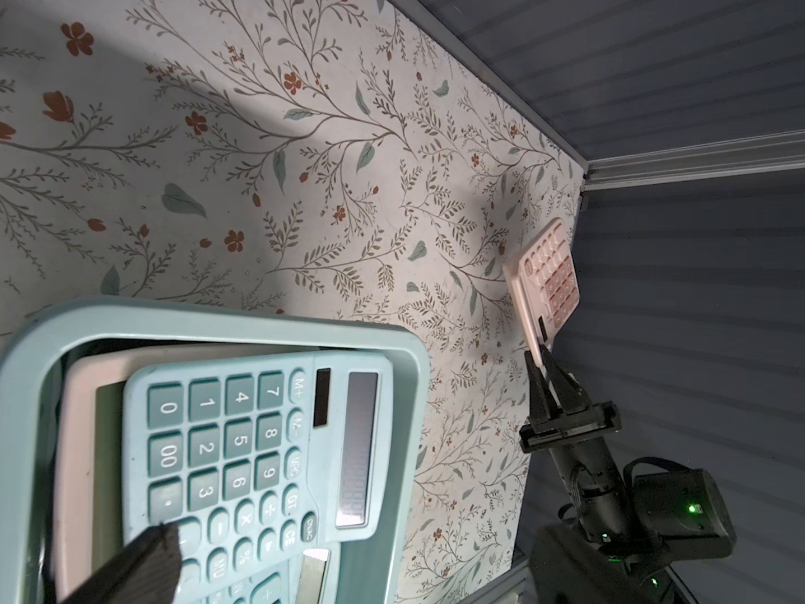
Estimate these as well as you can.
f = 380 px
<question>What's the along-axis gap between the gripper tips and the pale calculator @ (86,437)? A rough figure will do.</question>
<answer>5 centimeters</answer>
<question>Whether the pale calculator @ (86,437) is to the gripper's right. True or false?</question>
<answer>False</answer>
